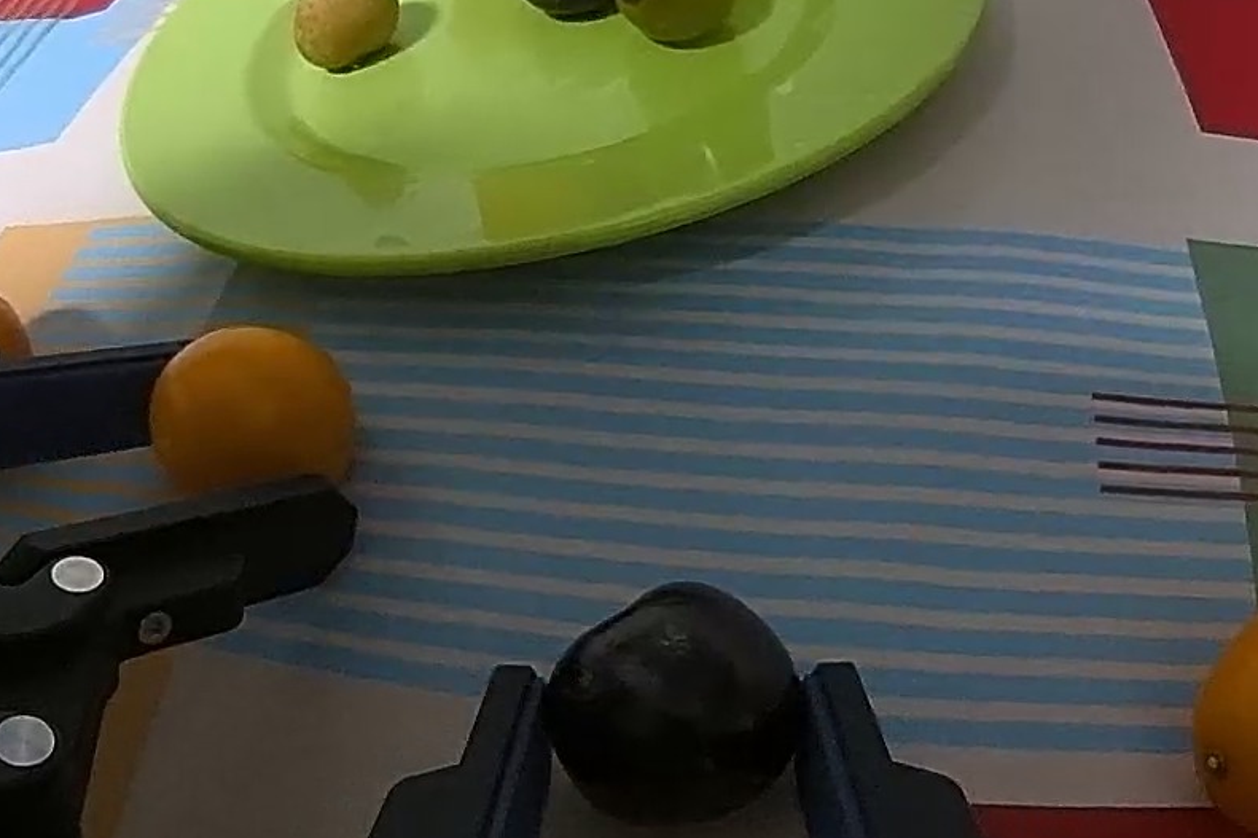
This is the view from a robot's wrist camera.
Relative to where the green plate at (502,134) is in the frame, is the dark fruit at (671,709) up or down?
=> Down.
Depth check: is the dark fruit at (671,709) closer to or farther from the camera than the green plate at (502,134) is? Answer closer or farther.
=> Closer.
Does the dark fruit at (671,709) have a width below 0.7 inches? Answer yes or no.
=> No.
